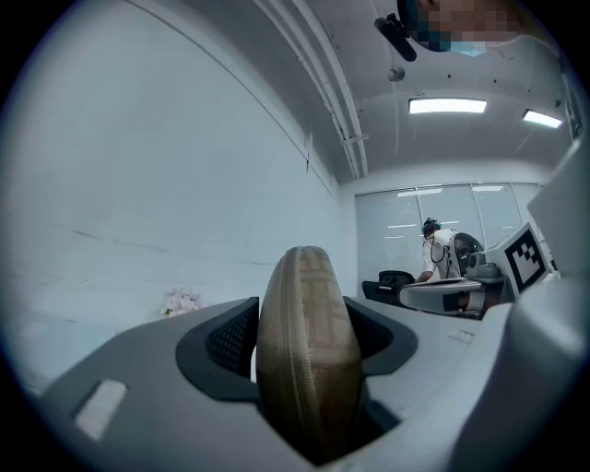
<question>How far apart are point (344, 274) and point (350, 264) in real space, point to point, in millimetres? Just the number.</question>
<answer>189</answer>
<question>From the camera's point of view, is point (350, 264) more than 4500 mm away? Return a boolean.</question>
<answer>False</answer>
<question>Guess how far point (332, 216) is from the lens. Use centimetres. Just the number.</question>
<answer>192.3</answer>
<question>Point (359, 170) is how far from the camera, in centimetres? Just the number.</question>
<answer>216.9</answer>
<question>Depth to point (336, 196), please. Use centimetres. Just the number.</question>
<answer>227.2</answer>
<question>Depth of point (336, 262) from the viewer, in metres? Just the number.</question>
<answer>2.016</answer>
